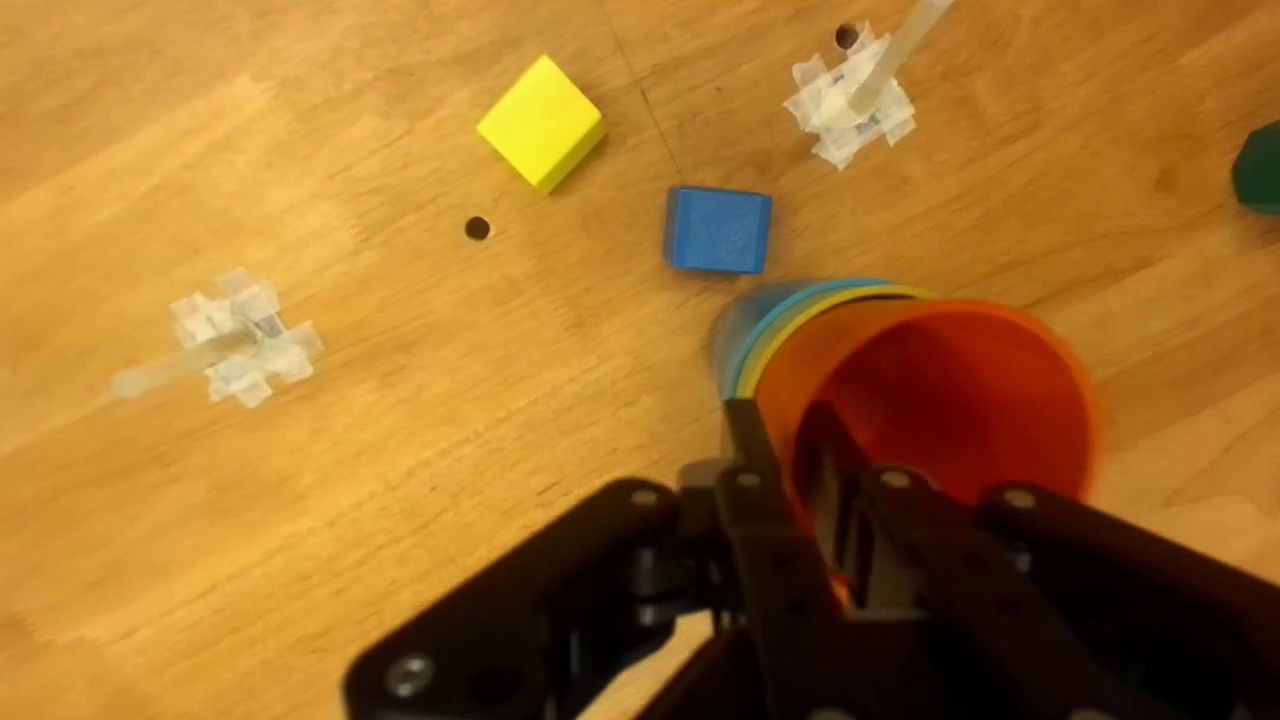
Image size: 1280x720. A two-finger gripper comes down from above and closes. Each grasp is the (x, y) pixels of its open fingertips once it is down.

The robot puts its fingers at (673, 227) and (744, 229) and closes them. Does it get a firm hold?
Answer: No

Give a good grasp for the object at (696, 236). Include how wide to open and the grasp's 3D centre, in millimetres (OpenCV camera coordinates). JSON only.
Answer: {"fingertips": [[637, 226], [778, 231]], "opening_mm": 56, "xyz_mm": [26, -53, 288]}

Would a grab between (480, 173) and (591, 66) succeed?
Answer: Yes

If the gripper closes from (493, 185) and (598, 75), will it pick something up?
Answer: Yes

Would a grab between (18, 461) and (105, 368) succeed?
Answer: No

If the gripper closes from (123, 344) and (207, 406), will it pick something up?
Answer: Yes

